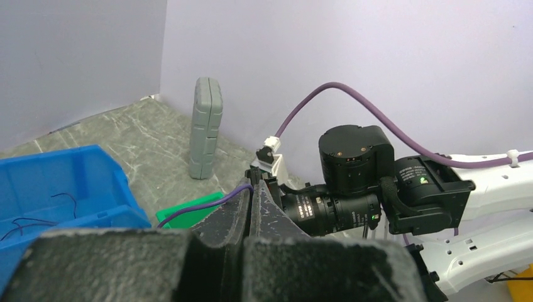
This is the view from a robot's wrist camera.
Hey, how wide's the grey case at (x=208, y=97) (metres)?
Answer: 0.052
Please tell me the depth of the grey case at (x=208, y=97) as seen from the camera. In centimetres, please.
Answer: 50.5
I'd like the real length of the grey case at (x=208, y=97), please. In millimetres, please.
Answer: 217
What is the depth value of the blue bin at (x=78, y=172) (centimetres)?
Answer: 44.7
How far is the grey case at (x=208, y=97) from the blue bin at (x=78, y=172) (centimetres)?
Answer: 25.2
